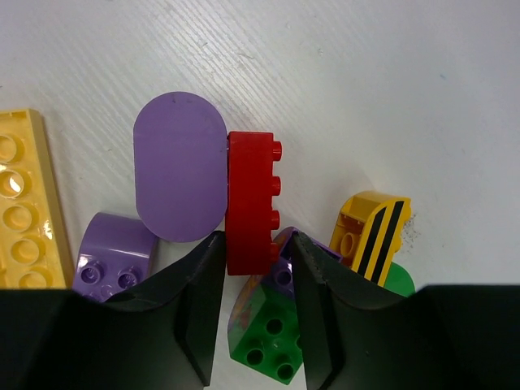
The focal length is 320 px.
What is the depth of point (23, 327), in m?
0.034
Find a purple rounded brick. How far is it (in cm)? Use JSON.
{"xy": [179, 130], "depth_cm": 11.3}
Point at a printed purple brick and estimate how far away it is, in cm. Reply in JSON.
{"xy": [118, 244], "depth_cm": 14.6}
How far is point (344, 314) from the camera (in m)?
0.062
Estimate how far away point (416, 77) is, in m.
0.175
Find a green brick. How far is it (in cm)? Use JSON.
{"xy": [264, 332], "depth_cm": 13.9}
